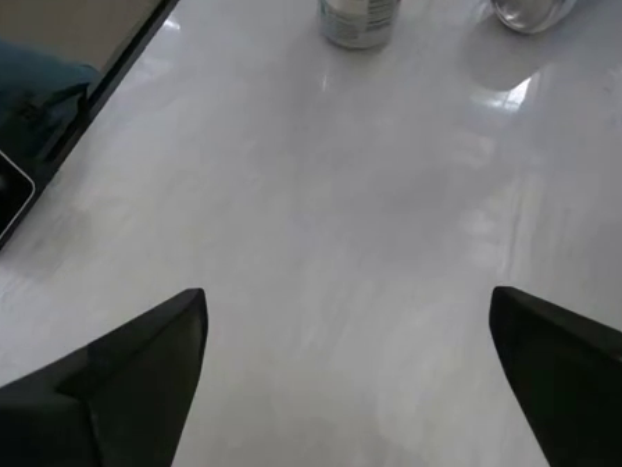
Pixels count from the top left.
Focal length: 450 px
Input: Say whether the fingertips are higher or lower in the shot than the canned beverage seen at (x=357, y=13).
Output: lower
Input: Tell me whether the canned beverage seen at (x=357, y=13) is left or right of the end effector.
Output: right
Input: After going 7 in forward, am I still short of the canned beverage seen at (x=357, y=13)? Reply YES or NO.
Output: YES
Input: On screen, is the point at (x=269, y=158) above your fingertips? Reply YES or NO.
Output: YES
